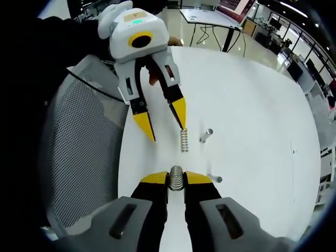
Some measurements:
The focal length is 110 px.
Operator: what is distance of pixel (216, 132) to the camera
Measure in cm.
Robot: 25.4 centimeters
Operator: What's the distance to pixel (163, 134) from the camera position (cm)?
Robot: 25.2 centimeters
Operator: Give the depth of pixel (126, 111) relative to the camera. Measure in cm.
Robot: 29.5 centimeters
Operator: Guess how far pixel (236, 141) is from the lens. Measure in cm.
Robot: 24.5 centimeters
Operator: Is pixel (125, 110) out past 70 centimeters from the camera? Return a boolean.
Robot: false
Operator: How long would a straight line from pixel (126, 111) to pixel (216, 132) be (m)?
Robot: 0.247 meters
